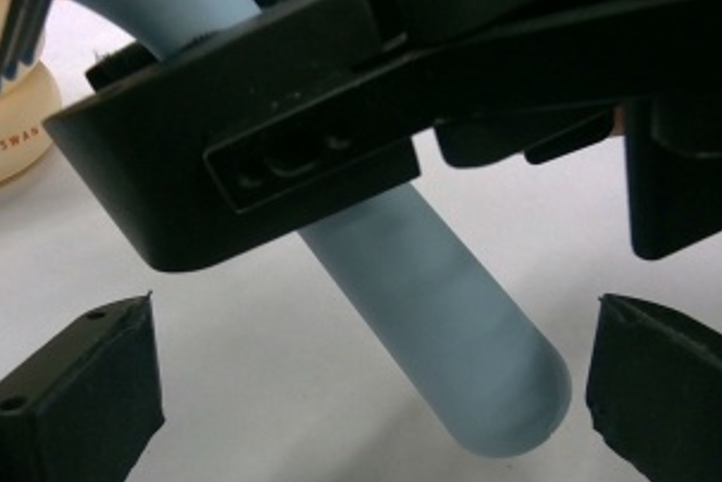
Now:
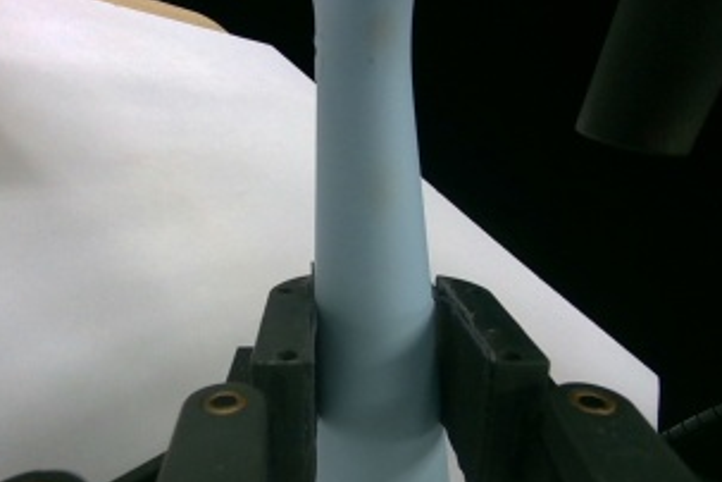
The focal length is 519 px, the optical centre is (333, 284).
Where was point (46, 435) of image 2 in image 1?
[180, 408]
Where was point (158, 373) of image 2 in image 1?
[273, 331]
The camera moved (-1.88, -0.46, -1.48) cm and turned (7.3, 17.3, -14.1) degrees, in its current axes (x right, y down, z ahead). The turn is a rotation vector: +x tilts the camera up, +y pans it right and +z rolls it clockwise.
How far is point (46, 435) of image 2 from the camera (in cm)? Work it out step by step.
Same point in image 1: (180, 408)
Lens distortion: small
With the camera's turn undone = (180, 408) rotated by (-7.3, -17.3, 14.1) degrees = (-65, 435)
Disparity in x = -65 − 46 = -111 px
Pixels from centre = -65 − 333 = -398 px
Depth = (focal length × move right − pixels from centre × move ahead) ÷ disparity = (519 × (-1.88) − (-398) × (-1.48)) ÷ (-111) = (-975.72 − 589.04) ÷ (-111) = -1564.76 ÷ (-111) = 14.1 cm
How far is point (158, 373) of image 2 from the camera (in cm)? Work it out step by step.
Same point in image 1: (273, 331)
Lens distortion: small
With the camera's turn undone = (273, 331) rotated by (-7.3, -17.3, 14.1) degrees = (82, 367)
Disparity in x = 82 − 158 = -76 px
Pixels from centre = 82 − 333 = -251 px
Depth = (focal length × move right − pixels from centre × move ahead) ÷ disparity = (519 × (-1.88) − (-251) × (-1.48)) ÷ (-76) = (-975.72 − 371.48) ÷ (-76) = -1347.2 ÷ (-76) = 17.7 cm
